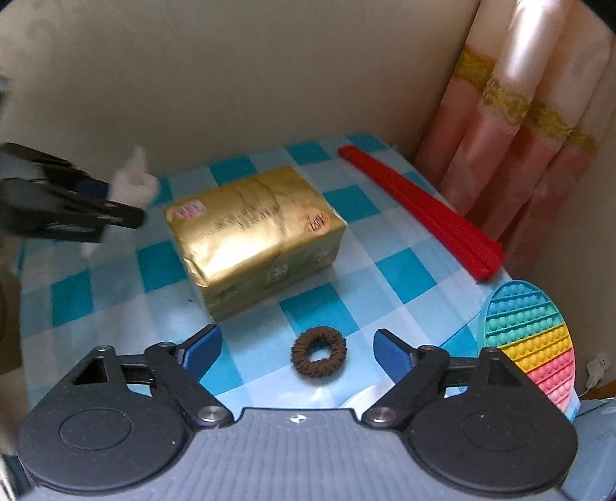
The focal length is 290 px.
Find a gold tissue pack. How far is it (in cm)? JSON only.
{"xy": [256, 235], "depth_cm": 22.2}
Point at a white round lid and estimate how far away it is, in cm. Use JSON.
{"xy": [366, 397], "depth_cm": 15.5}
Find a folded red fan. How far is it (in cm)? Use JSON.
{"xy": [424, 208], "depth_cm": 34.3}
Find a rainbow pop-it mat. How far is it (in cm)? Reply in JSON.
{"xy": [531, 339], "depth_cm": 25.8}
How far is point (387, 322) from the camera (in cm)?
26.4
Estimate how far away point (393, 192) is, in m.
0.363
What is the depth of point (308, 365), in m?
0.217
